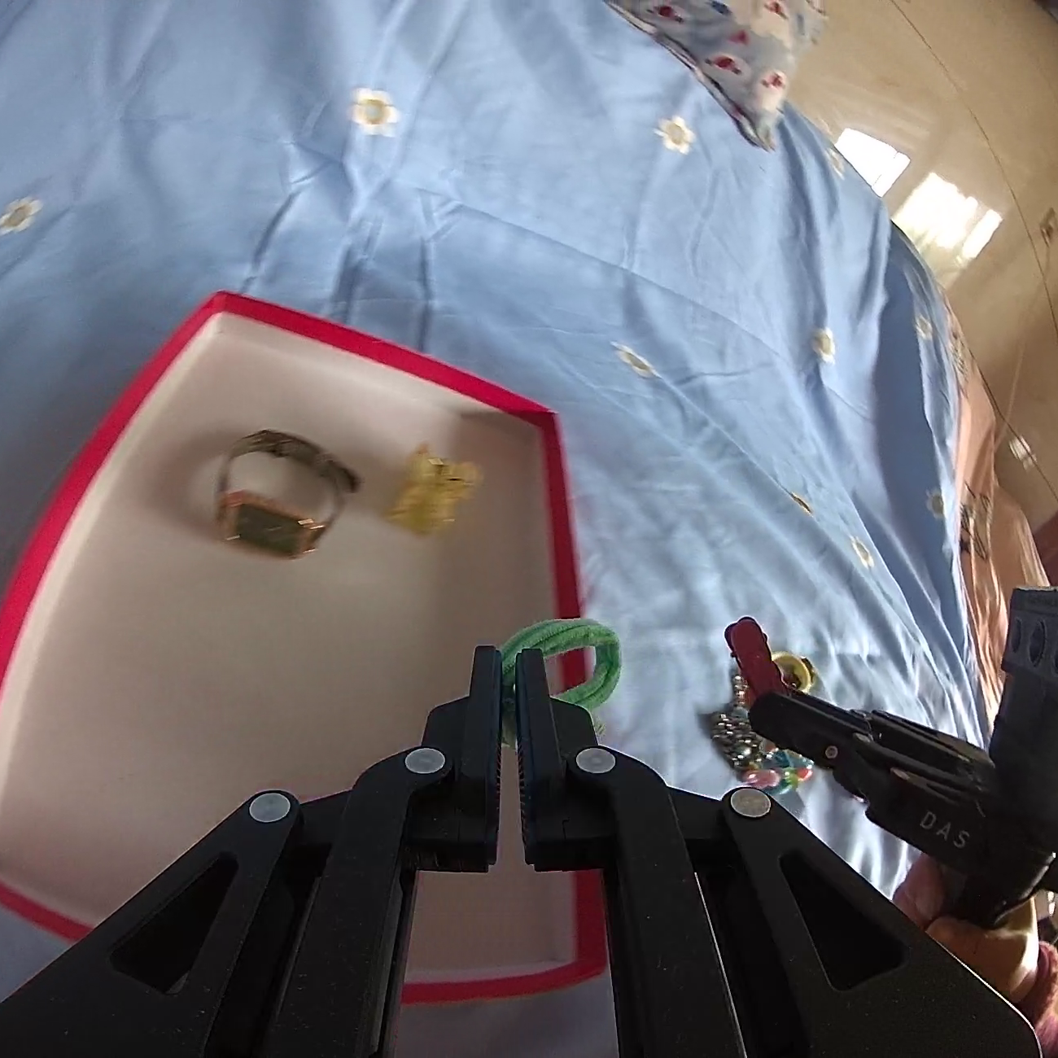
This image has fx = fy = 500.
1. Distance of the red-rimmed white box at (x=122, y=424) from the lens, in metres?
0.157 m
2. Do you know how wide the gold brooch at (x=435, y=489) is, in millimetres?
28 mm
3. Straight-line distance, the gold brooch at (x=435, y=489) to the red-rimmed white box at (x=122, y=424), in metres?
0.142 m
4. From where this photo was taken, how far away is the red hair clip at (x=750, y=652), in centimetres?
18.3 cm
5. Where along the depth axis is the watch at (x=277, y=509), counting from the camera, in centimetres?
17.2 cm
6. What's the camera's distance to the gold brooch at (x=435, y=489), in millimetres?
218 mm
